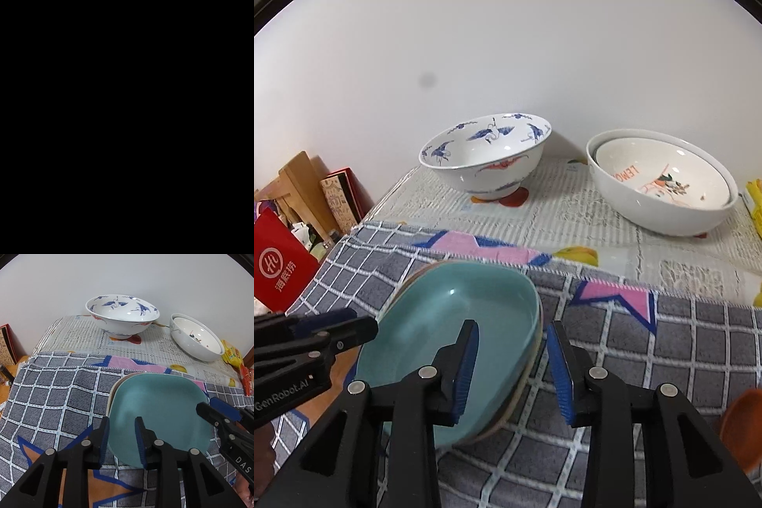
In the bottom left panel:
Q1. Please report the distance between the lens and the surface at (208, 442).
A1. Roughly 12 cm from the viewpoint.

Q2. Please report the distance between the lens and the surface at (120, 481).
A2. Roughly 12 cm from the viewpoint.

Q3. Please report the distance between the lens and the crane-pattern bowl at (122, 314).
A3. Roughly 32 cm from the viewpoint.

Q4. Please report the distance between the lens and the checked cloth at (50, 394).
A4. Roughly 17 cm from the viewpoint.

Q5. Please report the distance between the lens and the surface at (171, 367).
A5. Roughly 26 cm from the viewpoint.

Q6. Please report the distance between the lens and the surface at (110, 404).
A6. Roughly 16 cm from the viewpoint.

